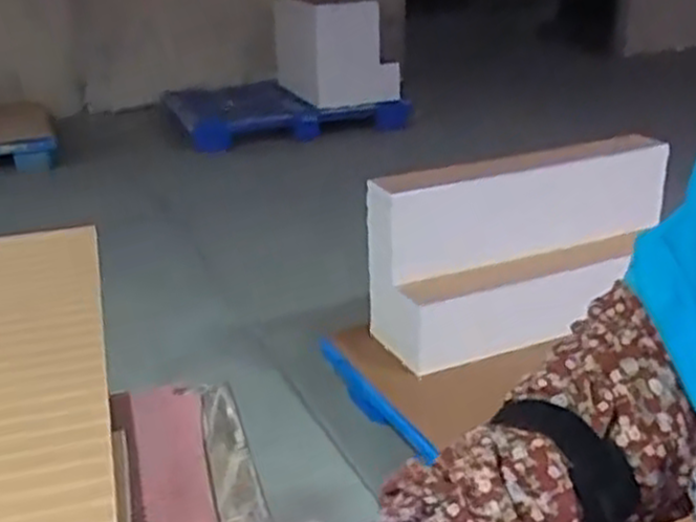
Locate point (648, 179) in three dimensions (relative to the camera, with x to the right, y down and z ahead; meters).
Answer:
(0.649, -0.176, 1.782)

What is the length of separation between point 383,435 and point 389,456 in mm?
60

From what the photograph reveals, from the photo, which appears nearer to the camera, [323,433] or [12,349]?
[12,349]

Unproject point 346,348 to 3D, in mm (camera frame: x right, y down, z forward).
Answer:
(-4, 193, 1809)

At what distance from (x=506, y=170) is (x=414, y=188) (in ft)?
0.713

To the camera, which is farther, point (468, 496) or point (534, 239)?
point (534, 239)

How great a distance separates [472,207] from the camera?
166.8 centimetres

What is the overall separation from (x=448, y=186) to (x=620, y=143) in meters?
0.454

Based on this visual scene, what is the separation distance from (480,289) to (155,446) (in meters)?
1.171

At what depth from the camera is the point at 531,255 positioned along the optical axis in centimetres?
171.8

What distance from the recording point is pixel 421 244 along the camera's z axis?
5.376 ft

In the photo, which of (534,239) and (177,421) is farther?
(534,239)

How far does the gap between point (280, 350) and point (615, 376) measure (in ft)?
5.061

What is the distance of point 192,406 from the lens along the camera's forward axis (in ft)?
1.926

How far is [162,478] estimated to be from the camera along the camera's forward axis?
504 millimetres

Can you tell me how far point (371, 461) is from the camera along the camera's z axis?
153.7 centimetres

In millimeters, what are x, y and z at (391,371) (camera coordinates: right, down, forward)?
(93, 236, 1754)

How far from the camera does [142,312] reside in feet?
6.592

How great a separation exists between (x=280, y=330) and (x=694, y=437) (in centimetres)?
168.3

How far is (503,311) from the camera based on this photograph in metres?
1.663

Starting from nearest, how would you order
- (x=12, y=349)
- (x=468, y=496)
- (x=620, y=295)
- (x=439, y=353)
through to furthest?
1. (x=468, y=496)
2. (x=620, y=295)
3. (x=12, y=349)
4. (x=439, y=353)

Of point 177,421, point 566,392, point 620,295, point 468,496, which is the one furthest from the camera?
point 177,421

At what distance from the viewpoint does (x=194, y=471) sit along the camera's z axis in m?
0.515
